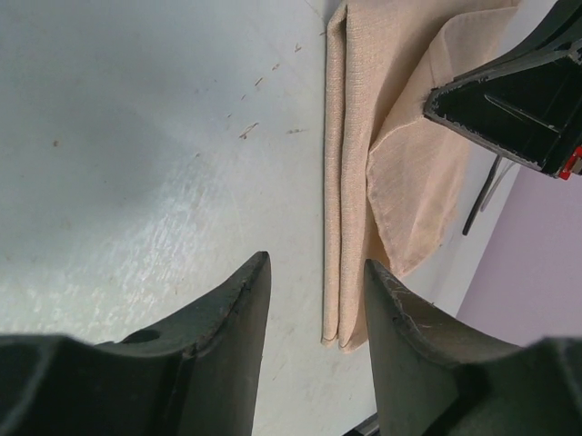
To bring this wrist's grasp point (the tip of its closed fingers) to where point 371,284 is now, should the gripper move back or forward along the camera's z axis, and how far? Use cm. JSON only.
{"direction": "back", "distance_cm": 2.9}

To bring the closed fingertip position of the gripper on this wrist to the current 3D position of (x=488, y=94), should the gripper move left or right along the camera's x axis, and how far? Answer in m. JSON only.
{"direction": "right", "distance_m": 0.101}

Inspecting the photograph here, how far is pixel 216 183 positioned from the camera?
166 millimetres

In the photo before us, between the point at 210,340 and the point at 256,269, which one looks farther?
the point at 256,269

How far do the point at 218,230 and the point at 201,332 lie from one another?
10.1cm

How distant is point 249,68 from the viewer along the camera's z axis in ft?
0.517

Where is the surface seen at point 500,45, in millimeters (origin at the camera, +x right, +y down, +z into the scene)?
(217, -179, 387)

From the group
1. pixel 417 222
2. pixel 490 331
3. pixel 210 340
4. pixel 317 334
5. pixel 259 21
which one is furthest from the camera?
pixel 490 331

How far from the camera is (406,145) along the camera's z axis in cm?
28.4

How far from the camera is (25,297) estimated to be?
124 mm

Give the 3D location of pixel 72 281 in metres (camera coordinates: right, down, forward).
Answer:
(-0.072, 0.021, 0.134)

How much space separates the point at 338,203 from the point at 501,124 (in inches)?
4.11

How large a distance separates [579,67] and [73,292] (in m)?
0.264

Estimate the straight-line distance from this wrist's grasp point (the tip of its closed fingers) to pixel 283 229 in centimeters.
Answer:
6.7

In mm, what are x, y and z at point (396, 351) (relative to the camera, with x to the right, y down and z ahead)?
(23, 28, 82)

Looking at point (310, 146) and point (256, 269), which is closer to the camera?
point (256, 269)

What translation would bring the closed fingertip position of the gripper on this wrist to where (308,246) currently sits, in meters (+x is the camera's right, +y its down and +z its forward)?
(0.001, -0.001, 0.092)

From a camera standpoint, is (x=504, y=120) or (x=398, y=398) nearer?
(x=398, y=398)

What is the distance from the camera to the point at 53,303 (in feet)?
0.431

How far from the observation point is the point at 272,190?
0.641 feet

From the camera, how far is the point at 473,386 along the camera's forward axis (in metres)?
0.047

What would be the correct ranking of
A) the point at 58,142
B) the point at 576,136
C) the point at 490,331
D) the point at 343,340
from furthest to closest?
the point at 490,331
the point at 343,340
the point at 576,136
the point at 58,142

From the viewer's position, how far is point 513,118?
0.704 ft

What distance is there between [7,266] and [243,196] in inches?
3.56

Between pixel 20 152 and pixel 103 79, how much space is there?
0.099 ft

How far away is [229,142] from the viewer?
164 mm

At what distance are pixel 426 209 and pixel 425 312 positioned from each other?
0.314 m
